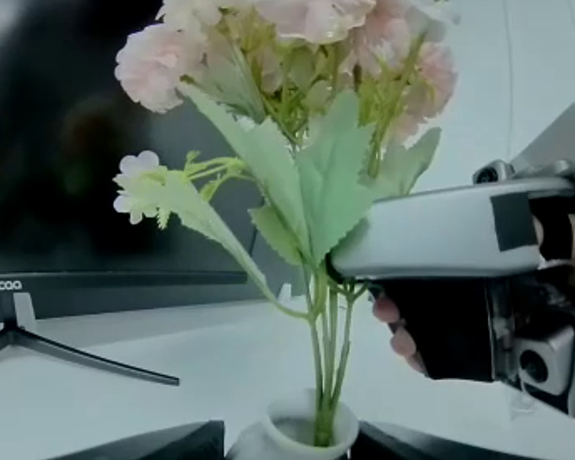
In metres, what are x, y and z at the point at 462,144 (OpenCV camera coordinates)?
(0.630, -0.348, 0.849)

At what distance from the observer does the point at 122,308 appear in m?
0.360

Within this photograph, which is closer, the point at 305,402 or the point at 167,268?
the point at 305,402

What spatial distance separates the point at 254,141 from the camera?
0.253 ft

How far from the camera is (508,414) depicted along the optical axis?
0.270m

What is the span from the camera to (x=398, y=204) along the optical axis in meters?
0.079

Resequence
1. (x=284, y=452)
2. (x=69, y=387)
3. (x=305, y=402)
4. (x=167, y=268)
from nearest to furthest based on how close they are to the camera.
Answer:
(x=284, y=452) → (x=305, y=402) → (x=69, y=387) → (x=167, y=268)

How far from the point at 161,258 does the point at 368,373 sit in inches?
13.82

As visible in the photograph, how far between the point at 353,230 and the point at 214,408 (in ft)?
0.779

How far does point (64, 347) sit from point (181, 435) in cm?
26.1

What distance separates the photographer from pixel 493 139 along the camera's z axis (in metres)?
0.786

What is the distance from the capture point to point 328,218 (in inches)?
3.15

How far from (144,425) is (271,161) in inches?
9.30

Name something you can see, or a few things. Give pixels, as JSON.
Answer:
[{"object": "stems", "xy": [328, 355]}]

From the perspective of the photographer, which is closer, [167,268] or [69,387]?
[69,387]

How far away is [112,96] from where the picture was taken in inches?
8.07

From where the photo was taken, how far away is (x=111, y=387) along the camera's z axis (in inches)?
7.57

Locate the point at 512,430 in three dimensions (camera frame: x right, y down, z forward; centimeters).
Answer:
(35.5, 27.7, 22.4)
